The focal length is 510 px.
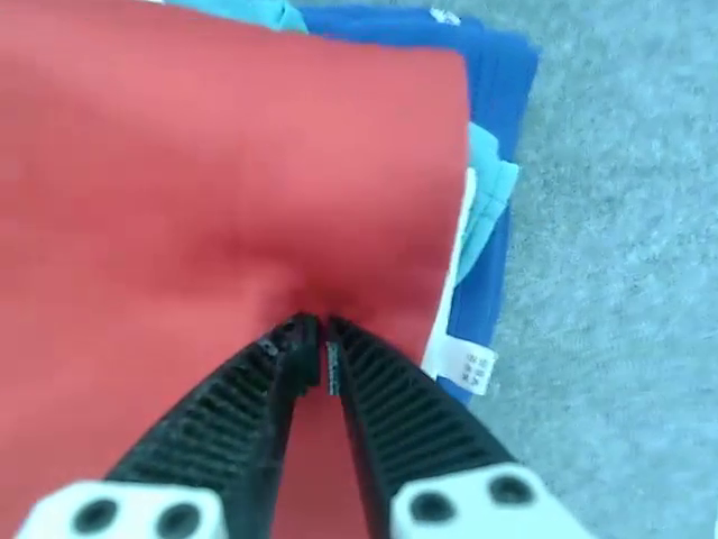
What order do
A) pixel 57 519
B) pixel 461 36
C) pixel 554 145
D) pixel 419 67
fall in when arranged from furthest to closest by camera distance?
pixel 554 145, pixel 461 36, pixel 419 67, pixel 57 519

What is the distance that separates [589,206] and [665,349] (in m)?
0.097

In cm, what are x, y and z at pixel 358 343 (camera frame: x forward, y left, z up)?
(11.9, -0.1, -1.9)

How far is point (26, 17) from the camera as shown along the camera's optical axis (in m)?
0.093

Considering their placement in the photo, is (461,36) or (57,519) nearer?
(57,519)

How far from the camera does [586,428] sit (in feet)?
0.869

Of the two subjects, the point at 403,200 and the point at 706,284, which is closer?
the point at 403,200

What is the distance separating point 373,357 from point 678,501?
28.8 centimetres

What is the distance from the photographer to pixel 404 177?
0.096 meters

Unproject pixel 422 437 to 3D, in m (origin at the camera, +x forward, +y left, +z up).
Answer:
(0.092, -0.013, -0.032)

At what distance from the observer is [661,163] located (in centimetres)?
24.9

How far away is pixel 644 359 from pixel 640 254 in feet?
0.190

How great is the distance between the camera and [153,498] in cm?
7.4

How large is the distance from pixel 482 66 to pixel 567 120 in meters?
0.080

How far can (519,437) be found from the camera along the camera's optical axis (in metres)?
0.252

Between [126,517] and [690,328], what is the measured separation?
295mm

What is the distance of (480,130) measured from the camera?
0.153 meters

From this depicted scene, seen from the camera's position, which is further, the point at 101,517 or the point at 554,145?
the point at 554,145

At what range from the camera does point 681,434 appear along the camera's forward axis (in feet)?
0.949

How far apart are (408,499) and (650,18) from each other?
250mm

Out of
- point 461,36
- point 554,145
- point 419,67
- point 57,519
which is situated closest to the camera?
point 57,519

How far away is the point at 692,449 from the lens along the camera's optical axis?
0.966ft

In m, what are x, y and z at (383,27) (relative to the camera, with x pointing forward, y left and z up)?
(0.162, -0.010, 0.075)
